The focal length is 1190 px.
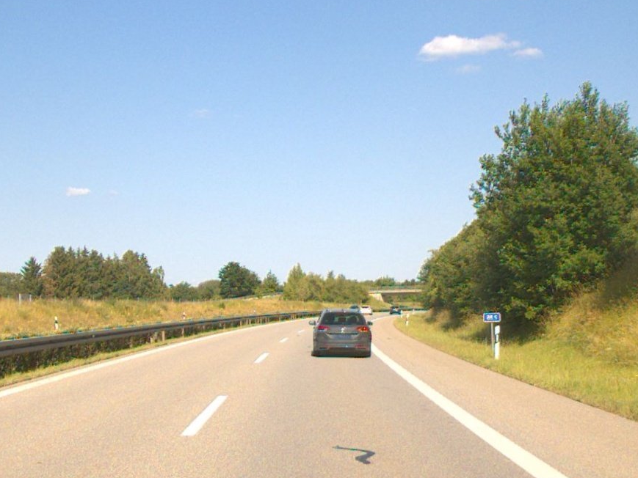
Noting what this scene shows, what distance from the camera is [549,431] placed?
47.3 ft

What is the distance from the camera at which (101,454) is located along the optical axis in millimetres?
11773

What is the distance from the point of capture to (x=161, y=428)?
14347 millimetres

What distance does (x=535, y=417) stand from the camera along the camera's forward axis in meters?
16.2

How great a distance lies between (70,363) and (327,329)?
846 centimetres

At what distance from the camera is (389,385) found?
22.0m

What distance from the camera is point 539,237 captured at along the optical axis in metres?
44.6

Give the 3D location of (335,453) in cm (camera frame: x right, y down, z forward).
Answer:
(18, 211, 1212)

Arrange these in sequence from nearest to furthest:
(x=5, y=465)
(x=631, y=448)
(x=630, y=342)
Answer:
1. (x=5, y=465)
2. (x=631, y=448)
3. (x=630, y=342)

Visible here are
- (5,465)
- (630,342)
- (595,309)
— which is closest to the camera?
(5,465)

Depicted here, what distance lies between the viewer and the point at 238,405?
702 inches

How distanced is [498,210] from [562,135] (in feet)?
12.9

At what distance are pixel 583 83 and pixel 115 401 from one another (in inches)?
1333

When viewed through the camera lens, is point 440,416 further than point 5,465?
Yes

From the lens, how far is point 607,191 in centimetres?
4395

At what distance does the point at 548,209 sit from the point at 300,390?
1051 inches

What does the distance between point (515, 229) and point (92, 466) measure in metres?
39.0

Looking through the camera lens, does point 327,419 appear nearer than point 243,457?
No

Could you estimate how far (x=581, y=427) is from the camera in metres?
14.9

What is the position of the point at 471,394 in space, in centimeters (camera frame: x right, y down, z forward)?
(263, 257, 2036)

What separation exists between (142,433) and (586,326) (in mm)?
24888

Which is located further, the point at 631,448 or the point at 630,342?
the point at 630,342

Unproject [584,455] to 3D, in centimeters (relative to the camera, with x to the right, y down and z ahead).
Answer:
(272, 212, 1206)
